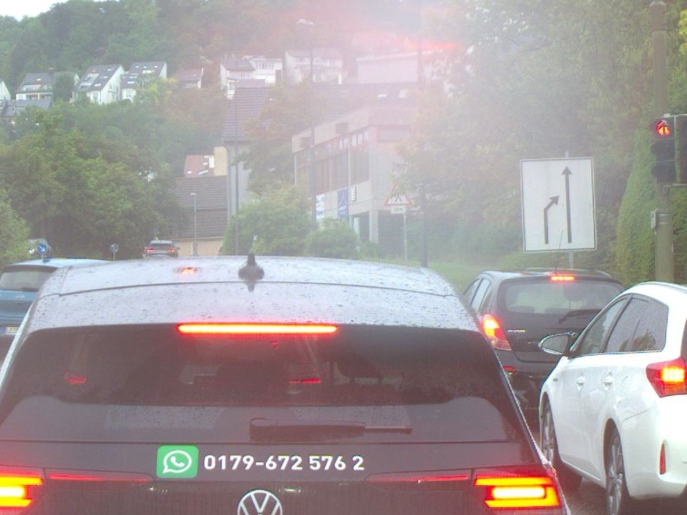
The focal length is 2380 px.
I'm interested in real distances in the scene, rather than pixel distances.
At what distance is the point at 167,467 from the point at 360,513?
481 millimetres

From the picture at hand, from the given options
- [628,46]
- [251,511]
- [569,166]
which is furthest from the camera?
[628,46]

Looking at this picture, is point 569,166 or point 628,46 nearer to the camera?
point 569,166

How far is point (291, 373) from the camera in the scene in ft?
19.1

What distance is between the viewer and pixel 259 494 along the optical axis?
19.1ft

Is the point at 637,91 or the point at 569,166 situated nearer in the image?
the point at 569,166

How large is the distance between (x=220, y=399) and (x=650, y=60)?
39417 mm

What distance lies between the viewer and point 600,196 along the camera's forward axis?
4112 cm

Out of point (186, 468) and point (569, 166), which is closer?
point (186, 468)

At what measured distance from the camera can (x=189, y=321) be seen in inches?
228

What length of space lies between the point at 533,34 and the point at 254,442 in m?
52.9

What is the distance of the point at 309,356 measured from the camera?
575cm

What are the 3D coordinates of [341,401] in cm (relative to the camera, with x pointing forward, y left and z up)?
(577, 1, -35)

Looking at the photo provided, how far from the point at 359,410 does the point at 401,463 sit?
25 cm

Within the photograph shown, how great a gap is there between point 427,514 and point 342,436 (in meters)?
0.29

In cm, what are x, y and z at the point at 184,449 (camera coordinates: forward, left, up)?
(573, 38, -46)

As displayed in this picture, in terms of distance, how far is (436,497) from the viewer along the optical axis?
5.86 m

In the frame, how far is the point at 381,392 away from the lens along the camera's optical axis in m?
5.83

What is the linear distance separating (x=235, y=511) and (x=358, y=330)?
0.53 meters

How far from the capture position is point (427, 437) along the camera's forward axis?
5823 millimetres

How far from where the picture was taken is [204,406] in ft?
19.0

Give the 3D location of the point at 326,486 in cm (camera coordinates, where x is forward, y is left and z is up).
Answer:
(576, 4, -55)

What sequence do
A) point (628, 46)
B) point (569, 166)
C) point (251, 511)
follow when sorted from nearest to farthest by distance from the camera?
point (251, 511), point (569, 166), point (628, 46)
